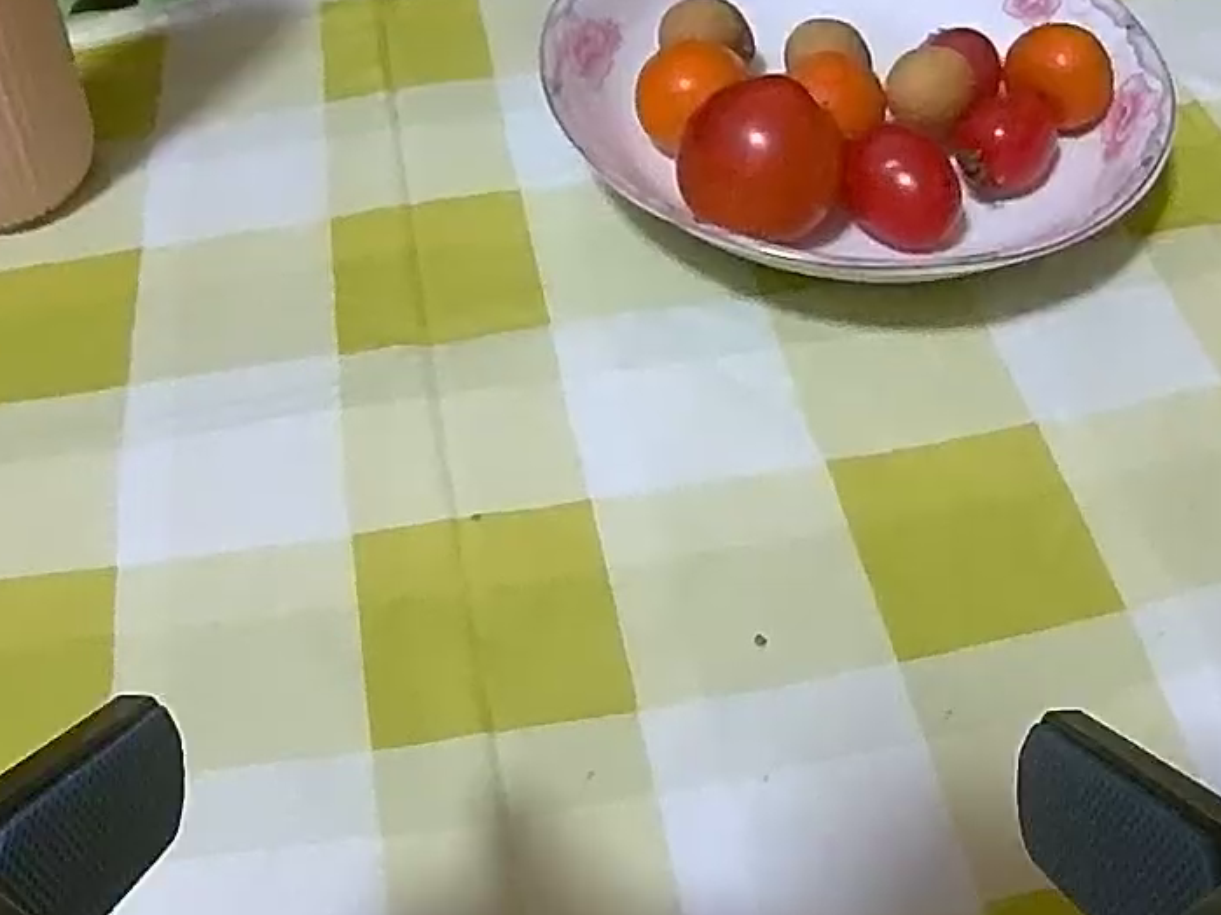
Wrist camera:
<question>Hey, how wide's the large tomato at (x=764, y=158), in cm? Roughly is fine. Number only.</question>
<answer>4</answer>
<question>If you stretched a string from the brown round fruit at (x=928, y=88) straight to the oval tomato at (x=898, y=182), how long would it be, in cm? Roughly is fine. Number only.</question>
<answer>4</answer>
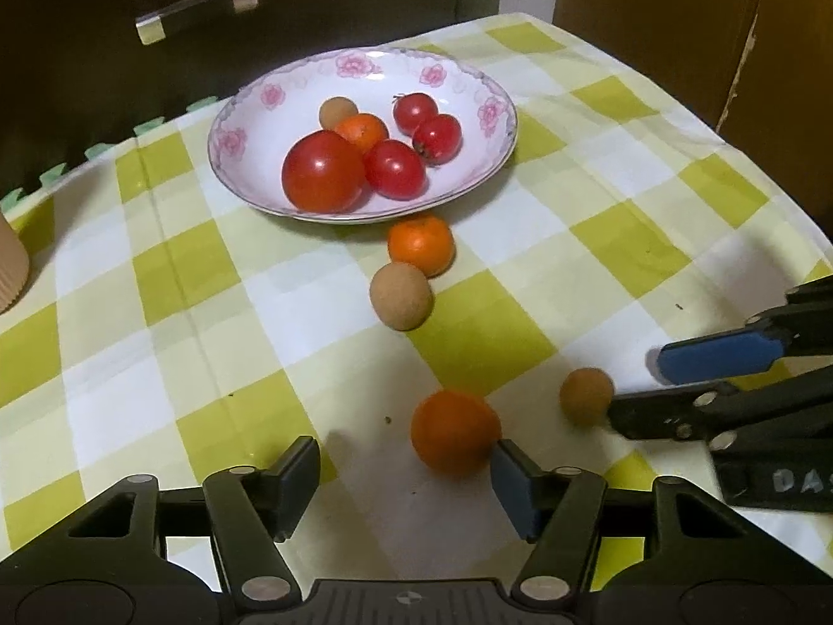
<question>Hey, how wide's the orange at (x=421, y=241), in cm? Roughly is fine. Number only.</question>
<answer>3</answer>
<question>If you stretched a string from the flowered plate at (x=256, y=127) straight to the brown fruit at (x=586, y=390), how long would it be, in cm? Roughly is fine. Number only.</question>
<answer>24</answer>
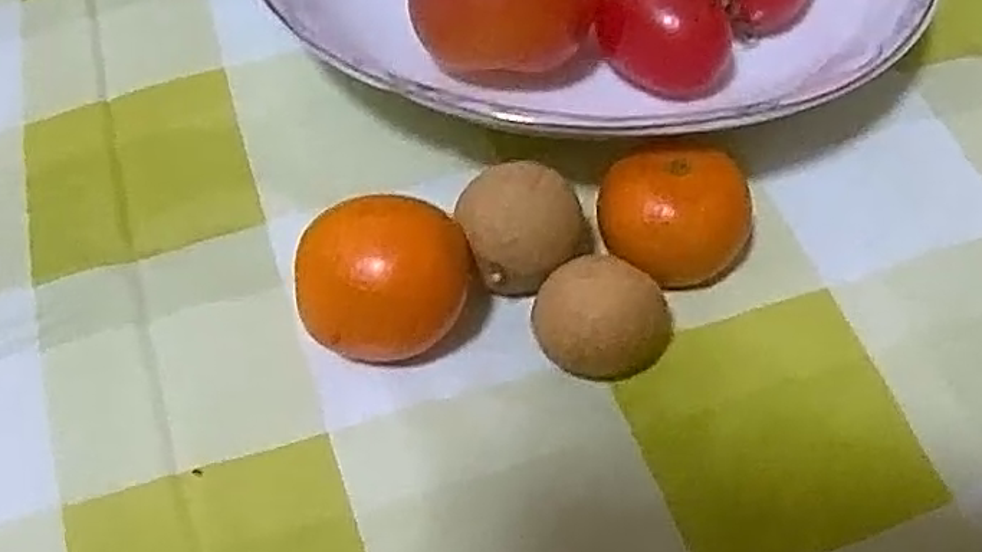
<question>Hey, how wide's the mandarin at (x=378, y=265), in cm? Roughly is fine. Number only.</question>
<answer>3</answer>
